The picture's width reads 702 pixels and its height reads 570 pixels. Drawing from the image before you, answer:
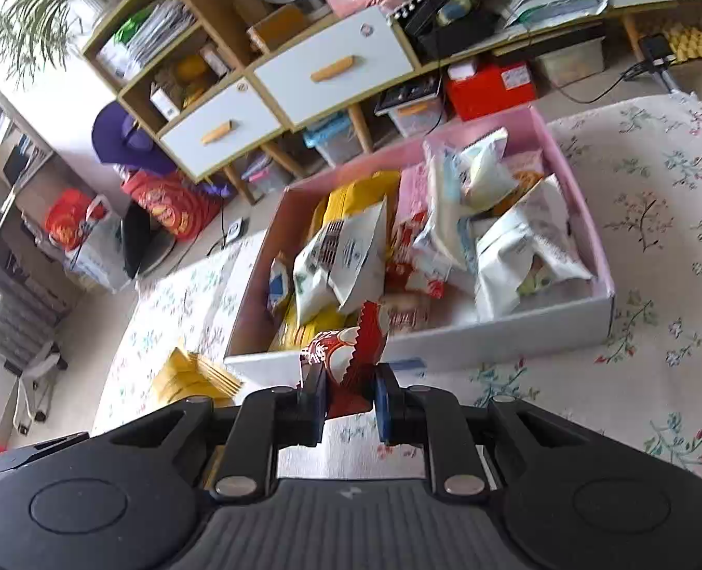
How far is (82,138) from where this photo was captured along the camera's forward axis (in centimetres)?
130.5

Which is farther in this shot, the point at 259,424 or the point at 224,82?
the point at 224,82

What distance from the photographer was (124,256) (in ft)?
4.445

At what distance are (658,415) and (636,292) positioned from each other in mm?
77

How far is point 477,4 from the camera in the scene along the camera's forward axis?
684mm

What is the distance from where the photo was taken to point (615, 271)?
0.200 m

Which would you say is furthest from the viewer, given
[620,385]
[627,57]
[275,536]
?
[627,57]

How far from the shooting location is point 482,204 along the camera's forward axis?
256 millimetres

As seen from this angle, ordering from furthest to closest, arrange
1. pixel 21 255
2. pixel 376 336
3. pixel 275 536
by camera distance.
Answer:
pixel 21 255 > pixel 376 336 > pixel 275 536

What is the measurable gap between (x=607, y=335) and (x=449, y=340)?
9.0 centimetres

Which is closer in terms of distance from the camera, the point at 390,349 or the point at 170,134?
the point at 390,349

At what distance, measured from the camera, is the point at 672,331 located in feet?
0.520

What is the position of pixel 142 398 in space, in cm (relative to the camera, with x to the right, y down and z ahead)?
(-23.8, 13.0, 38.3)

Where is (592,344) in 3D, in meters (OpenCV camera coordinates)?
(0.133, 0.033, 0.182)

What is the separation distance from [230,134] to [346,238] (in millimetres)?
941

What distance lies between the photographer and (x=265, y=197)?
125.0cm

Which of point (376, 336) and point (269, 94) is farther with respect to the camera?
point (269, 94)

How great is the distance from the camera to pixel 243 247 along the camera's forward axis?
0.453 meters

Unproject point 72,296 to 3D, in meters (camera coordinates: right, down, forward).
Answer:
(-1.670, 0.072, 1.882)

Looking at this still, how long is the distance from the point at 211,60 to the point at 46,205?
1141 millimetres

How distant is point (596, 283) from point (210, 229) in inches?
52.72

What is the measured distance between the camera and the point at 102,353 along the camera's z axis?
4.337ft

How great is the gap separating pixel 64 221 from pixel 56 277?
0.762 m
